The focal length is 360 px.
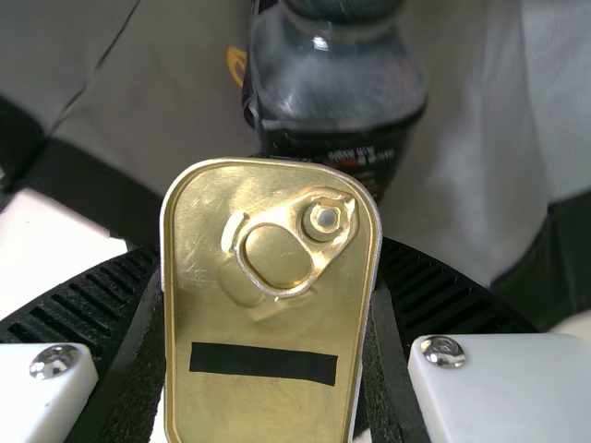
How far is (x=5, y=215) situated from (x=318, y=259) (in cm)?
29.2

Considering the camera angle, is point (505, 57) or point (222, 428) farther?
point (505, 57)

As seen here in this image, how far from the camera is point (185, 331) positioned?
9.5 centimetres

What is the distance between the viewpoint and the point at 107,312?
0.081m

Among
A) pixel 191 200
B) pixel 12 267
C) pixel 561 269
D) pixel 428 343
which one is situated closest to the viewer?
pixel 428 343

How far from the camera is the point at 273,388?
0.097 metres

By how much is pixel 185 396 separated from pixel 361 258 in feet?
0.199

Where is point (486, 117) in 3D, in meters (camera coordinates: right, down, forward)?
(0.135, -0.073, 0.256)

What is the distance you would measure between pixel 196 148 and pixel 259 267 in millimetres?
192

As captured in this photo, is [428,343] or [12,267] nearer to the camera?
[428,343]

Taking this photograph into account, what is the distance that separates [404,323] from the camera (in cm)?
7.8

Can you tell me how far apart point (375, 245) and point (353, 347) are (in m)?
0.028

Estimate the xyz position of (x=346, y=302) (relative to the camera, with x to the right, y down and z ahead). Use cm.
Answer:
(1.3, 2.1, 9.2)

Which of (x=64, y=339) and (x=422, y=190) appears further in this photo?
(x=422, y=190)

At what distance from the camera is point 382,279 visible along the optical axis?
3.69 inches

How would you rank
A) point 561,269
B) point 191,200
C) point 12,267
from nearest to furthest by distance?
point 191,200, point 561,269, point 12,267

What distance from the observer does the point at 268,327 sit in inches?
3.71

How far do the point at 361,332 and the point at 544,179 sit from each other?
0.696 ft

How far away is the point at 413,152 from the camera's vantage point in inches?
10.02

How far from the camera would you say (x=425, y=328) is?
76mm

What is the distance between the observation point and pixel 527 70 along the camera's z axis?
0.264 m

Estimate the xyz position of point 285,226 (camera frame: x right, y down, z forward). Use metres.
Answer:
(-0.003, 0.001, 0.089)

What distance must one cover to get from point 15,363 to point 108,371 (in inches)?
0.58
